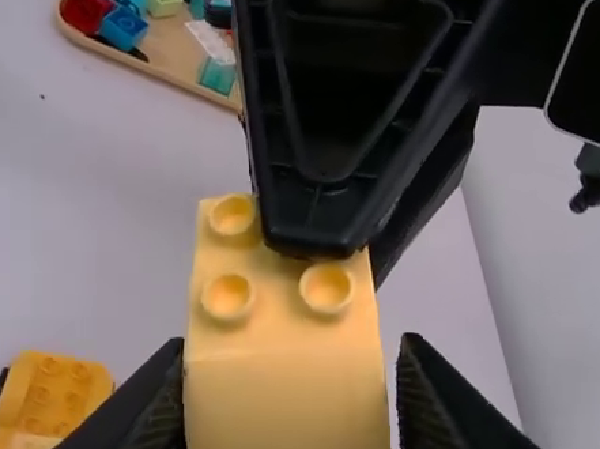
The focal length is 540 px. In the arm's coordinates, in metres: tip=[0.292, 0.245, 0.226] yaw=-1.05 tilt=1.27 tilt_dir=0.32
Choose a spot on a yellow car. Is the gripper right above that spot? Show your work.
Yellow car: pixel (45, 395)
Where the gripper would land: (297, 366)
Error right in the image: about -0.014 m
Error up in the image: about 0.069 m (as if seen from straight overhead; perspective puts the point's pixel below the landing spot)
Image right, in the arm's axes = (cos(yaw), sin(yaw)) = (cos(-1.05), sin(-1.05)) = (0.498, -0.867)
Image up, in the arm's axes = (-sin(yaw), cos(yaw)) = (0.867, 0.498)
Move = error right * image right + error up * image up = -0.014 * (0.498, -0.867) + 0.069 * (0.867, 0.498) = (0.053, 0.046) m
Target = tip + move = (0.292, 0.245) + (0.053, 0.046) = (0.345, 0.291) m
Length of the move = sqrt(0.053^2 + 0.046^2) = 0.070 m
Lined up (within 0.02 m)? 0.070 >= 0.02, so no
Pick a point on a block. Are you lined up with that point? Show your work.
Block: pixel (285, 381)
Where the gripper would land: (297, 366)
Error right in the image: about -0.006 m
Error up in the image: about -0.006 m
Image right, in the arm's axes = (cos(yaw), sin(yaw)) = (cos(-1.05), sin(-1.05)) = (0.498, -0.867)
Image up, in the arm's axes = (-sin(yaw), cos(yaw)) = (0.867, 0.498)
Move = error right * image right + error up * image up = -0.006 * (0.498, -0.867) + (-0.006) * (0.867, 0.498) = (-0.008, 0.002) m
Target = tip + move = (0.292, 0.245) + (-0.008, 0.002) = (0.284, 0.247) m
Length of the move = sqrt((-0.008)^2 + 0.002^2) = 0.008 m
Lined up (within 0.02 m)? 0.008 < 0.02, so yes
